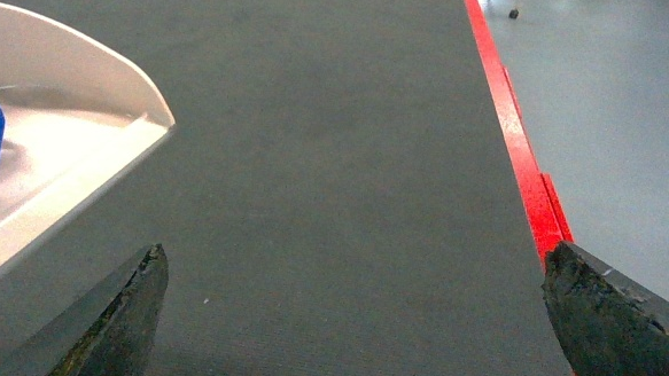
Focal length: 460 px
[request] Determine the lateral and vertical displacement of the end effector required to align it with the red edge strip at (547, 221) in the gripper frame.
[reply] 23 cm to the right; 22 cm down
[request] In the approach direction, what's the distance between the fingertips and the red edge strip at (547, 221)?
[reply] approximately 29 cm
